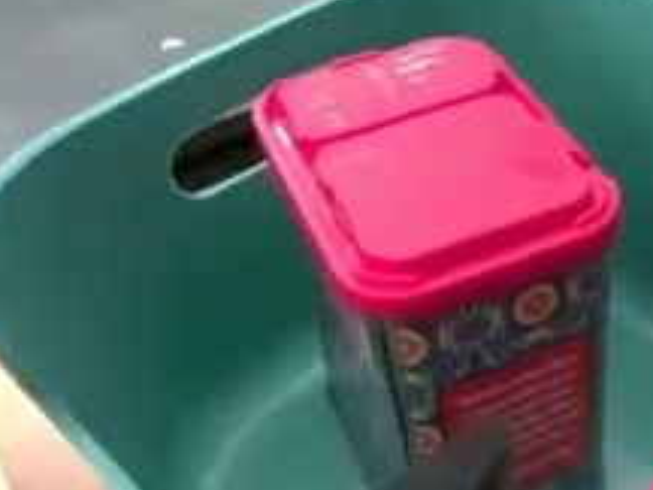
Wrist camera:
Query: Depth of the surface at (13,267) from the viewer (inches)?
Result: Seen from the camera, the surface at (13,267) lies at a depth of 7.4in.
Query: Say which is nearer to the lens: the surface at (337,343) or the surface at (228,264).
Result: Comparing how far the surface at (337,343) and the surface at (228,264) are from the camera, the nearer is the surface at (337,343).
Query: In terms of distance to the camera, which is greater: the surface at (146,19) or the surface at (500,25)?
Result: Given the surface at (146,19) and the surface at (500,25), the farther one from the lens is the surface at (146,19).
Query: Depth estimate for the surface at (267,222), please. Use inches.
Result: The camera's distance to the surface at (267,222) comes out to 9.2in.
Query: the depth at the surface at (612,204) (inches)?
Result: From the lens, the surface at (612,204) is about 6.0in away.
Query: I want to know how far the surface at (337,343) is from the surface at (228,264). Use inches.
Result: Straight-line distance, the surface at (337,343) to the surface at (228,264): 2.0in.
